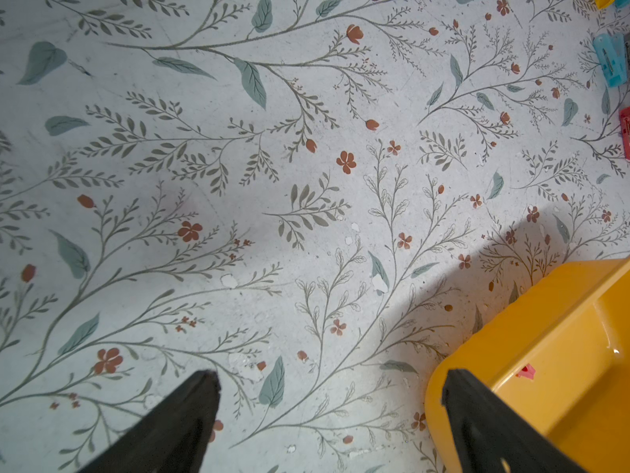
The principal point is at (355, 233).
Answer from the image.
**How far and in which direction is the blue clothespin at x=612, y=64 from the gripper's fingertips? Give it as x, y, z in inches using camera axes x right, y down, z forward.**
(12.3, -9.2, 8.3)

